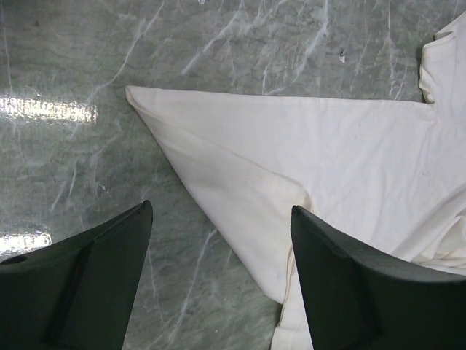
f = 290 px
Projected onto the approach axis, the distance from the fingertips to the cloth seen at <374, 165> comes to 6.6 inches.
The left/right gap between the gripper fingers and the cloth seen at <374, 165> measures 7.4 inches right.
